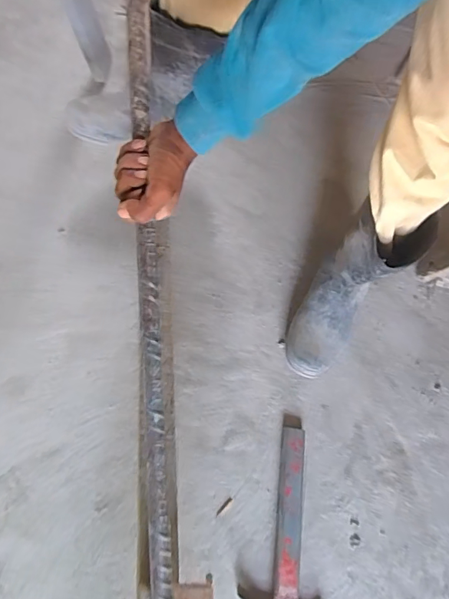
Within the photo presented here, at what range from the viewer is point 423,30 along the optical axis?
41.3cm

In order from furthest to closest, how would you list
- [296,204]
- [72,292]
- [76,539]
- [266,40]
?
[296,204], [72,292], [76,539], [266,40]

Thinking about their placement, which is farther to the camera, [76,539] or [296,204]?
[296,204]

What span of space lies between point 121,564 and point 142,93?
25.05 inches

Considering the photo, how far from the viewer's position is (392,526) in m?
0.726

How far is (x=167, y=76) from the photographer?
65.2 centimetres

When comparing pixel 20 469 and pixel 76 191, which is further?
pixel 76 191

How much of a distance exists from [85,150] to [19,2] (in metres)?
0.483

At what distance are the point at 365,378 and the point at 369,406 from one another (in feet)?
0.149

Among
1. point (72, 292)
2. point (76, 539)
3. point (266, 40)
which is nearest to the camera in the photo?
point (266, 40)

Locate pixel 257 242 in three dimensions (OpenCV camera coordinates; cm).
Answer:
(6.3, -11.2, 86.9)

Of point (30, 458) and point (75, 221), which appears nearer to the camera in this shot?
point (30, 458)

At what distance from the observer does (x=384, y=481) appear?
2.453ft

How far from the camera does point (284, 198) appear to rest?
90.1 centimetres

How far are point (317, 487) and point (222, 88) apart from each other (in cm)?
60.7

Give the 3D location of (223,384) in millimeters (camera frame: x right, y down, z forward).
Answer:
(-4, 140, 761)

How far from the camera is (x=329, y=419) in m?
0.767

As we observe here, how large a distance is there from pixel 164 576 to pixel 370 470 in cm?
42.5

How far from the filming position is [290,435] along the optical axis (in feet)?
2.428

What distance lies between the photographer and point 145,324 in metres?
0.440

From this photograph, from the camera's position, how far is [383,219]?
0.590m

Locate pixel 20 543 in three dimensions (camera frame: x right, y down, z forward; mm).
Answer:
(-298, 353, 646)

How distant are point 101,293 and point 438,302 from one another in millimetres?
621
